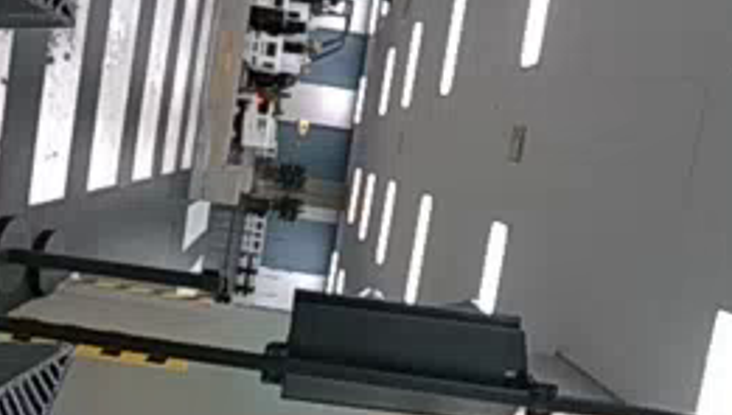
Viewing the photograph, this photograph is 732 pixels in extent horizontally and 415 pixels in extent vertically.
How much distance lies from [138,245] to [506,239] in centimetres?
277.3

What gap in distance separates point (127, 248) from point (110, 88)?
4.669 feet

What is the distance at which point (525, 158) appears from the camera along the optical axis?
4406 millimetres

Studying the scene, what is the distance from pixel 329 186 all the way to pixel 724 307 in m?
11.046

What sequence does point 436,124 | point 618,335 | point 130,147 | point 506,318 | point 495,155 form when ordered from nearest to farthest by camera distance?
point 506,318
point 618,335
point 130,147
point 495,155
point 436,124

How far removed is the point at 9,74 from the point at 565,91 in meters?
3.147

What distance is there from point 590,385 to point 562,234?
3.155ft

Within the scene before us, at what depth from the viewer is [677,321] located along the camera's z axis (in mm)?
2564

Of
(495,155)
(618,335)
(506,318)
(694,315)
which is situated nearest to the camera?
(506,318)

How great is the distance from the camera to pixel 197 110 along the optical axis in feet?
21.278

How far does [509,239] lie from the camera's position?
14.689 feet

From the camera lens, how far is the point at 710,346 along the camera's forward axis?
233.6 cm

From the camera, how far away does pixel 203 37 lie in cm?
596.9

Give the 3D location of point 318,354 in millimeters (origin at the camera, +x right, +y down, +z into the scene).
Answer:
(-144, 428, 1777)

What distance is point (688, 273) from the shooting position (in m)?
2.535

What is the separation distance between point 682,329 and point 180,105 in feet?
14.351

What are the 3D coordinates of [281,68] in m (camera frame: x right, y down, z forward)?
(-1.423, -2.325, 9.980)

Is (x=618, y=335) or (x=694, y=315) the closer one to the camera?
(x=694, y=315)

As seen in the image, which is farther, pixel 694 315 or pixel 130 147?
pixel 130 147

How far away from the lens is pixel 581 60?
3.761 metres

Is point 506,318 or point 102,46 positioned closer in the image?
point 506,318

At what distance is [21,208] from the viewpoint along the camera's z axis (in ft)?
7.871

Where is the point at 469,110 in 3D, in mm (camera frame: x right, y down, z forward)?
(961, -926, 5906)
